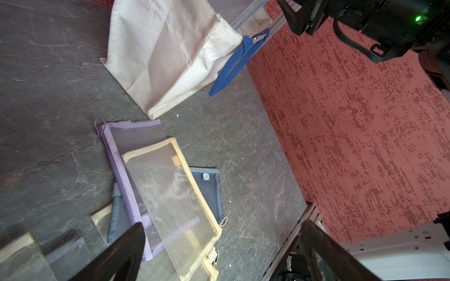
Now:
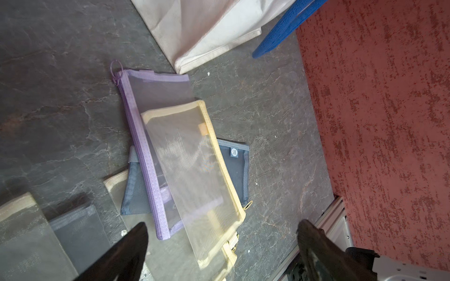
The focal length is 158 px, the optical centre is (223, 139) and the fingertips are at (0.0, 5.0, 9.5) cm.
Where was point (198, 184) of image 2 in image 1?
[176, 207]
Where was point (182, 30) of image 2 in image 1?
[151, 88]
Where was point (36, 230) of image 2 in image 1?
[34, 265]
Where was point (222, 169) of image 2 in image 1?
[196, 192]
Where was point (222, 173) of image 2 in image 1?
[196, 196]
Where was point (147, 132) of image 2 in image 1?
[127, 169]
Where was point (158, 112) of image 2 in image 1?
[136, 152]
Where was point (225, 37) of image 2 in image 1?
[184, 88]
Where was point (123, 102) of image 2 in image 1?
[106, 148]
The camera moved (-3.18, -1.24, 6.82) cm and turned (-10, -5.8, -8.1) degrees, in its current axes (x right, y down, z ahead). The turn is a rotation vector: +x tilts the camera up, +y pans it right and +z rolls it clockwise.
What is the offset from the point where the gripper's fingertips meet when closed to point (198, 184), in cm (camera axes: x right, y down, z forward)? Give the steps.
In image 1: (176, 207)
Lens distortion: small, but non-square pixels can throw off triangulation
Estimated depth ≈ 26.8 cm
Right of the camera ≈ -4.2 cm
Down from the camera ≈ 7.1 cm
Offset = (right, down, depth) - fingertips = (-4.2, 7.1, 26.8) - (0.0, 5.0, 9.5) = (-4.2, 2.1, 17.3) cm
Between the fingers? no
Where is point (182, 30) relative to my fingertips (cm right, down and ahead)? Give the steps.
In image 1: (151, 88)
Lens distortion: small, but non-square pixels can throw off triangulation
Estimated depth ≈ 24.8 cm
Right of the camera ≈ -6.4 cm
Down from the camera ≈ -16.1 cm
Offset = (right, down, depth) - fingertips = (-6.4, -16.1, 24.8) - (0.0, 5.0, 9.5) = (-6.4, -21.1, 15.3) cm
Between the fingers? no
